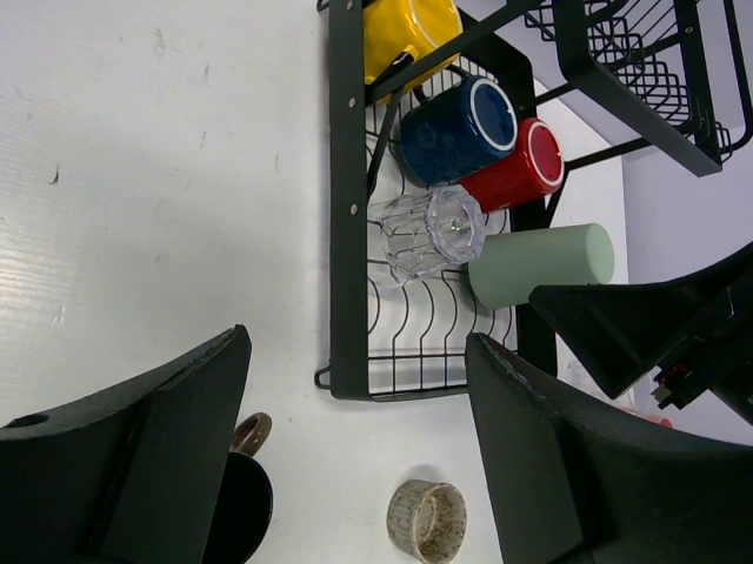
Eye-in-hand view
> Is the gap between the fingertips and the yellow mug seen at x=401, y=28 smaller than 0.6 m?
Yes.
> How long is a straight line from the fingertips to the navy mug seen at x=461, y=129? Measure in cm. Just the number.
32.4
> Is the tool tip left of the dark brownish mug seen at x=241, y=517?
No.
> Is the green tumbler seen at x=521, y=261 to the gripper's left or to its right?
right
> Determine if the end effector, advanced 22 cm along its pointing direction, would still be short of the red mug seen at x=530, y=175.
Yes.
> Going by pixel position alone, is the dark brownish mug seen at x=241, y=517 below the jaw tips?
Yes.
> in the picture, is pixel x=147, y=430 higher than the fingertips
No.
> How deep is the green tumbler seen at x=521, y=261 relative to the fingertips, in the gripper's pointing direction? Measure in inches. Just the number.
9.4
